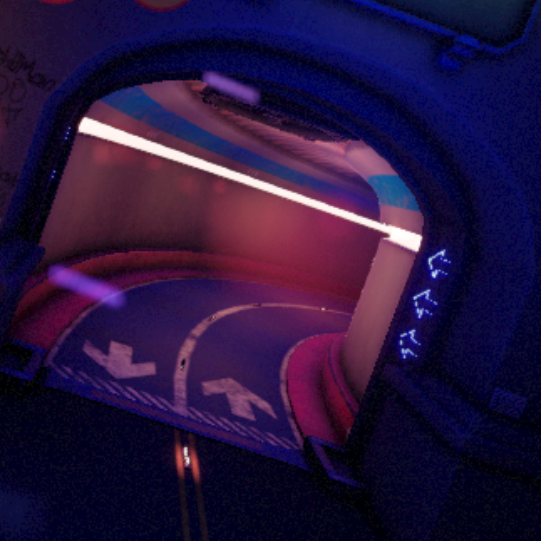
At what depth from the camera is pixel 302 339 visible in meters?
35.8

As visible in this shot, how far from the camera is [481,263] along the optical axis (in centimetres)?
1760

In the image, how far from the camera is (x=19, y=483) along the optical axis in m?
12.6

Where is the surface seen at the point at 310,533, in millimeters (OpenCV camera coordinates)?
(829, 6768, 16243)

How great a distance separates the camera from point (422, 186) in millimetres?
19363

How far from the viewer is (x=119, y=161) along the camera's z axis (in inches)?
1105

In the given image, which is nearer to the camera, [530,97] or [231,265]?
[530,97]

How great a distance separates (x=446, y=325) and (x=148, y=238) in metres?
23.2

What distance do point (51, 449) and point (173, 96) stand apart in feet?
52.6

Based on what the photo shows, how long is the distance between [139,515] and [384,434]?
8.60 metres

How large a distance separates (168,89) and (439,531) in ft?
57.4

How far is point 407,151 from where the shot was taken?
16897mm

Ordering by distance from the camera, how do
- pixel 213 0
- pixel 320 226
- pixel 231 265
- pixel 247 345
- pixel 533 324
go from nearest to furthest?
1. pixel 213 0
2. pixel 533 324
3. pixel 247 345
4. pixel 231 265
5. pixel 320 226

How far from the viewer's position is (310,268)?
5663cm

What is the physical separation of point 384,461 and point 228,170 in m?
29.2

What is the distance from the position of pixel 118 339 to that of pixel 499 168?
52.0 ft

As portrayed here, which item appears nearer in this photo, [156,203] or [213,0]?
[213,0]

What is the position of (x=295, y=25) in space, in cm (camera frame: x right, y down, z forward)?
(63, -605, 1273)

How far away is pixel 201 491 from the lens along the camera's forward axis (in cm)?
1566

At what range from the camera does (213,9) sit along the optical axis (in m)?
12.2

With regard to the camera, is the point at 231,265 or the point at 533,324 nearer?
the point at 533,324

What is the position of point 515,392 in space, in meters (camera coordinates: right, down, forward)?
(6.12, 2.93, 16.27)

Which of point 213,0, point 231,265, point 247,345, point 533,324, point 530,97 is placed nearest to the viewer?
point 213,0
